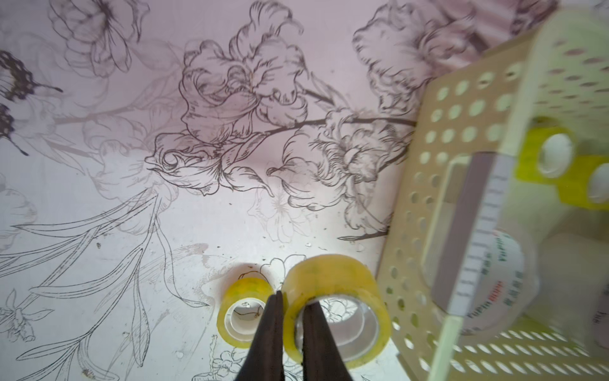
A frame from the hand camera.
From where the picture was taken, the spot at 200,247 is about 16.2 centimetres away.
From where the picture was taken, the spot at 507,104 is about 9.9 centimetres away.
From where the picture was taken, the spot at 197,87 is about 14.4 centimetres away.
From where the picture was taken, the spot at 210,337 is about 17.6 centimetres away.
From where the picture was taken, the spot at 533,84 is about 9.2 centimetres away.
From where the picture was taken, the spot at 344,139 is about 16.6 centimetres away.
